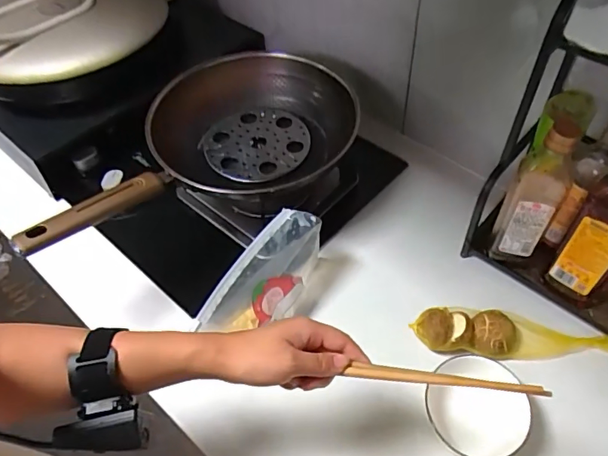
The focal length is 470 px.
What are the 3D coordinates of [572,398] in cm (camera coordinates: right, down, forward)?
(33.5, 21.2, 56.9)

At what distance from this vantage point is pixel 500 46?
875 mm

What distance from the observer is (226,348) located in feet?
1.298

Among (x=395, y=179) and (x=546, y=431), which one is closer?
(x=546, y=431)

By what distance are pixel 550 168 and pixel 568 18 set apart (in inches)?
7.58

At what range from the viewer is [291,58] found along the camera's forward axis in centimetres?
79.7

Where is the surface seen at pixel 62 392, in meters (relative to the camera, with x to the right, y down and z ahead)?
(-0.192, 0.131, 0.394)

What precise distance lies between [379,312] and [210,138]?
0.379m

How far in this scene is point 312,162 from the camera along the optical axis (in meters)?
0.724

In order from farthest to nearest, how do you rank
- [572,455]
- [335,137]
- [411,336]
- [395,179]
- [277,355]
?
[395,179]
[335,137]
[411,336]
[572,455]
[277,355]

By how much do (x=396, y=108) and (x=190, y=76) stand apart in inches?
13.85

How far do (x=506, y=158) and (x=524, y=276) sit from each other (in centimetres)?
17.9

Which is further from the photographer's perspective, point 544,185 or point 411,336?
point 411,336

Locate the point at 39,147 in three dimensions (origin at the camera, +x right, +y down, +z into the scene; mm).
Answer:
(-460, -140, 857)

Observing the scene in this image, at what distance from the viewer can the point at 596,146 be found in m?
0.553

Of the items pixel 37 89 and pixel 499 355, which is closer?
pixel 499 355

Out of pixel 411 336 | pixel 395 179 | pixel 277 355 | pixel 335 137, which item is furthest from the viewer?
pixel 395 179

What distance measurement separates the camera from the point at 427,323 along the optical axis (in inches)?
23.50

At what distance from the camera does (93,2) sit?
86.7 centimetres

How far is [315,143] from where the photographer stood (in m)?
0.748

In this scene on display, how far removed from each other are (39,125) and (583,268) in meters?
0.868

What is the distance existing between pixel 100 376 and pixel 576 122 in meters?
0.564

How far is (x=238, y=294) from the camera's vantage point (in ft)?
1.946
